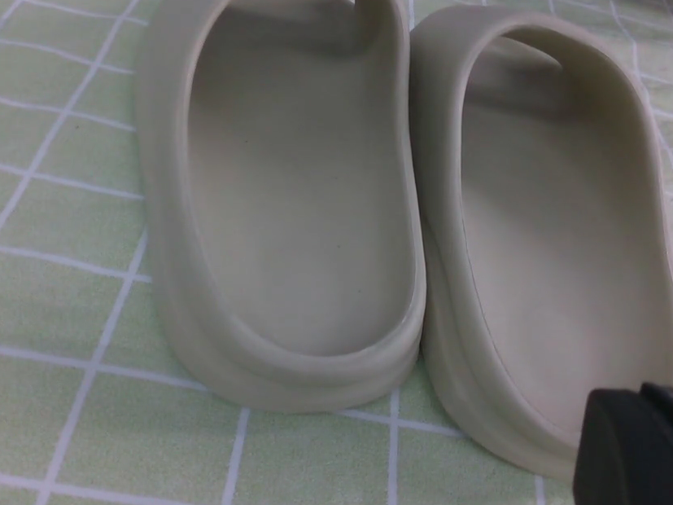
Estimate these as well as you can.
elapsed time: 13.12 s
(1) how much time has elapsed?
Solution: 13.12 seconds
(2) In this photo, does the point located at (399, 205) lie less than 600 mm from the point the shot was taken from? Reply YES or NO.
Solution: YES
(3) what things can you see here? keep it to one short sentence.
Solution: a pair of beige slip-on shoes, a green surface with pale grid lines, and part of a dark gripper.
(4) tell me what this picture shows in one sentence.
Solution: a close-up of two beige slip-on shoes sitting side by side on a green checked surface, with a dark gripper tip poking in at the lower right.
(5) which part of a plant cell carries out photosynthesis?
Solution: the chloroplast
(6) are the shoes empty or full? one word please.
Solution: empty
